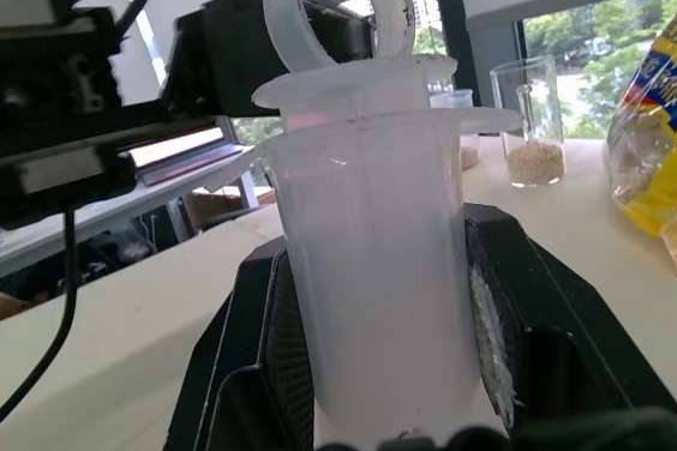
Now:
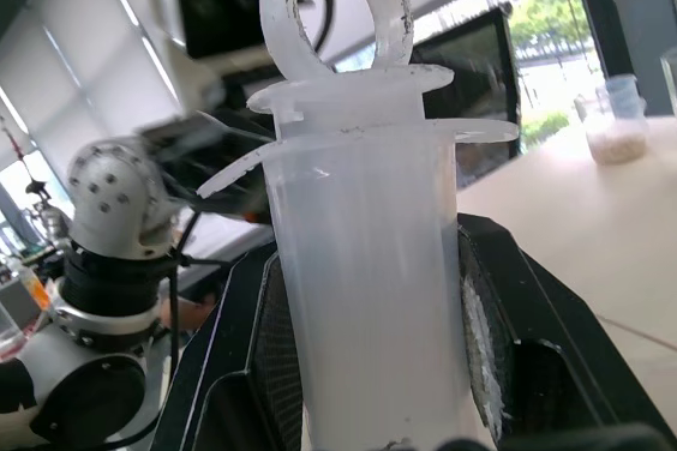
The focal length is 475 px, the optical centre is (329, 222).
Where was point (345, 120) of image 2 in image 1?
moved
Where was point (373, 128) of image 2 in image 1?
moved
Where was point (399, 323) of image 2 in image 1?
moved
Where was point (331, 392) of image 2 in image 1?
moved
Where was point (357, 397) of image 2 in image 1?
moved
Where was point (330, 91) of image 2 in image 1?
moved
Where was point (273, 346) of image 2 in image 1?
on the gripper
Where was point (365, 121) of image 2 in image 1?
moved
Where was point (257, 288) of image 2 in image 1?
on the gripper
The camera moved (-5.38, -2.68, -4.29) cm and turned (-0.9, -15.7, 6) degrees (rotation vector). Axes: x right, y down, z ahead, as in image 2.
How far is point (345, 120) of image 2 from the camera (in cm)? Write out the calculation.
In image 1: it moved, so can't triangulate
Depth: about 7.7 cm
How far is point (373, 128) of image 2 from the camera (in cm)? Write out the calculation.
In image 1: it moved, so can't triangulate
Depth: about 7.3 cm
